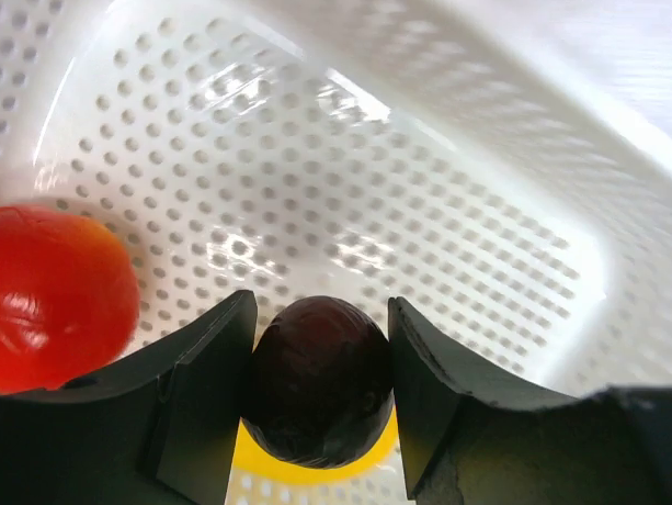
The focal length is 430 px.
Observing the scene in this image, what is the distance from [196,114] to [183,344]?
13.3cm

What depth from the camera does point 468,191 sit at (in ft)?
0.718

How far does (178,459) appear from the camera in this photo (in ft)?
0.243

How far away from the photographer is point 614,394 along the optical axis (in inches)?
1.29

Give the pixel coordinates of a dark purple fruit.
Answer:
[318, 382]

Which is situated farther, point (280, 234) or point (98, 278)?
point (280, 234)

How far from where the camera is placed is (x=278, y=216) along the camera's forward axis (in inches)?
8.49

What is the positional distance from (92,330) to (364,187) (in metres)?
0.135

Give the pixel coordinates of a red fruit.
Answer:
(53, 298)

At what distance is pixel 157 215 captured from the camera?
0.210 metres

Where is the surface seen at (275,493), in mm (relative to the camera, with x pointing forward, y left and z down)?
(229, 32, 129)

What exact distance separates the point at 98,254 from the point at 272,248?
8.0 centimetres

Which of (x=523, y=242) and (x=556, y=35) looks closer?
(x=556, y=35)

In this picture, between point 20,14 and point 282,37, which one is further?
point 282,37

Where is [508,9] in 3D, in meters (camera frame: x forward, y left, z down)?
(0.196, -0.079, -0.111)

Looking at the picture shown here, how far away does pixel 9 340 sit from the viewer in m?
0.156

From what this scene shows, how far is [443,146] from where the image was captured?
0.209 m

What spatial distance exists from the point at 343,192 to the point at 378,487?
0.185 meters

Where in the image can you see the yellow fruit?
(315, 475)

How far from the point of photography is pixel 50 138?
0.634ft
